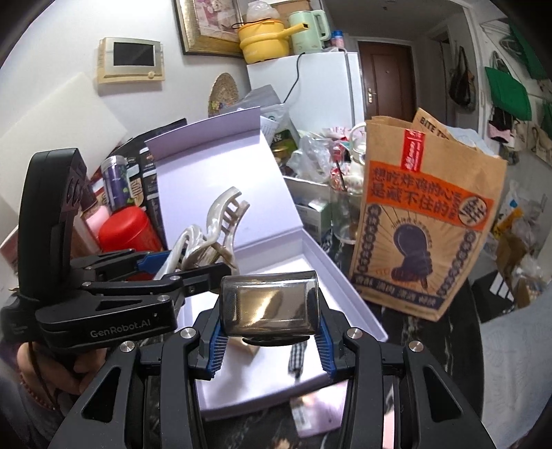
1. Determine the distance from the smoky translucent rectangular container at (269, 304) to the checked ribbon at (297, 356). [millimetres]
I'd say 181 millimetres.
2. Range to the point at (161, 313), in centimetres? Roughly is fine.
Approximately 9 centimetres.
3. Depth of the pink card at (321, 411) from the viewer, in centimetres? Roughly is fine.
Approximately 16 centimetres.
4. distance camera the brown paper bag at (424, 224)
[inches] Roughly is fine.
About 7 inches.
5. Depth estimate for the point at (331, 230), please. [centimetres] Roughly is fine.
The depth is 42 centimetres.
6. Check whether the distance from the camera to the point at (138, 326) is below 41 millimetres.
No.
